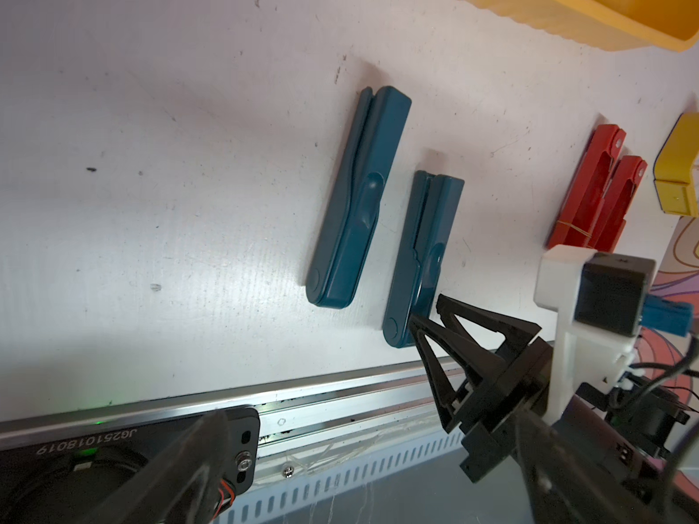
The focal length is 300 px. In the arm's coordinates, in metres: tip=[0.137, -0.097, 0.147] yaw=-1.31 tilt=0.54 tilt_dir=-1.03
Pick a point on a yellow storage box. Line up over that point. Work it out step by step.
Yellow storage box: pixel (609, 25)
Spot straight below the gripper: (269, 279)
Gap right in the image: about 0.223 m
Gap up in the image: about 0.155 m
Image right, in the arm's axes = (cos(yaw), sin(yaw)) = (cos(-1.31), sin(-1.31)) = (0.258, -0.966)
Image up, in the arm's axes = (-sin(yaw), cos(yaw)) = (0.966, 0.258)
Move = gap right * image right + gap up * image up = 0.223 * (0.258, -0.966) + 0.155 * (0.966, 0.258) = (0.207, -0.175) m
Target = tip + move = (0.137, -0.097) + (0.207, -0.175) = (0.344, -0.272) m
Distance to move = sqrt(0.207^2 + (-0.175)^2) = 0.271 m
Lined up to begin with (within 0.02 m)? 0.271 >= 0.02, so no
